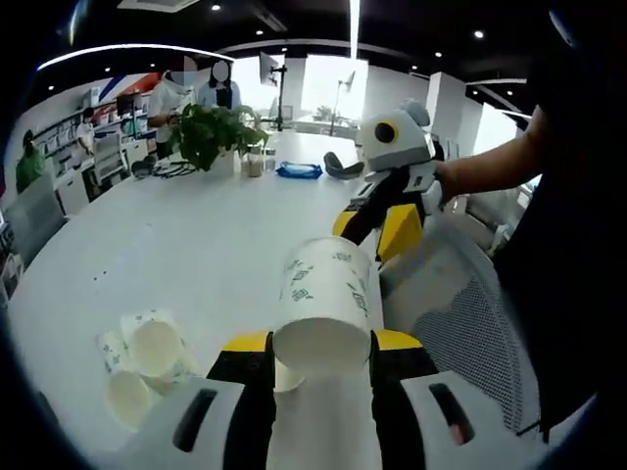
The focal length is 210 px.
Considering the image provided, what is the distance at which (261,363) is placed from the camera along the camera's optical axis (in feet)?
0.241

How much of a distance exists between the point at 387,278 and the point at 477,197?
175.9 cm

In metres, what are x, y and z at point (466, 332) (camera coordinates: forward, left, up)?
(0.212, -0.208, -0.138)

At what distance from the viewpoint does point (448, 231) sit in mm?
300

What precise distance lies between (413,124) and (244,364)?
0.241 metres

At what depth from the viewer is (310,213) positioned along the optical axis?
1.870 ft

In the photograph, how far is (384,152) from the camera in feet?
0.688

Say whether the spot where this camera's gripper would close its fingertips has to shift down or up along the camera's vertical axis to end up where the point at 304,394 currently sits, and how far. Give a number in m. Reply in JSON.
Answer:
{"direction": "down", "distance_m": 0.154}

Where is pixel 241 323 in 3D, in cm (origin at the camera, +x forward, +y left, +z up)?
(28.2, 11.9, -13.7)

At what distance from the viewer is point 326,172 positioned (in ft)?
2.760

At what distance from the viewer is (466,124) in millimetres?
3657

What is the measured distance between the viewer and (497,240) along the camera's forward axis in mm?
1197

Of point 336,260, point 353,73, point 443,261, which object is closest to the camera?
point 336,260

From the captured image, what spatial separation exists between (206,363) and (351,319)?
25.3 cm

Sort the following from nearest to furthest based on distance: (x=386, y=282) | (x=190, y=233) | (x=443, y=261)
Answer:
(x=443, y=261), (x=386, y=282), (x=190, y=233)

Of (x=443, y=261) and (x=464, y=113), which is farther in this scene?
(x=464, y=113)

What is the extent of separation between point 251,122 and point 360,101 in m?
5.030

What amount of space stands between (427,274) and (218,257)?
404mm

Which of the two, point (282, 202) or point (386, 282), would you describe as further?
point (282, 202)

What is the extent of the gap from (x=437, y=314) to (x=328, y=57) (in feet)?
19.852

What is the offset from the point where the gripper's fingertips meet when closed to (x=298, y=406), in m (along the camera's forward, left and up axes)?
(0.067, 0.023, -0.165)

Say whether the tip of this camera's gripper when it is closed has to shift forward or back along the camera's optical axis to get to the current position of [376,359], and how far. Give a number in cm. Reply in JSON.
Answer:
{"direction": "back", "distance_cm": 4.4}

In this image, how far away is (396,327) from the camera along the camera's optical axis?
0.329 m

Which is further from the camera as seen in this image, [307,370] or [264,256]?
[264,256]

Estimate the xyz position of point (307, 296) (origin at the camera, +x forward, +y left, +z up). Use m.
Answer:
(0.103, 0.006, -0.031)

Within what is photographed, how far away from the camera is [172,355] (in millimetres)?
147

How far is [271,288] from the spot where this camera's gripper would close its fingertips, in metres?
0.241
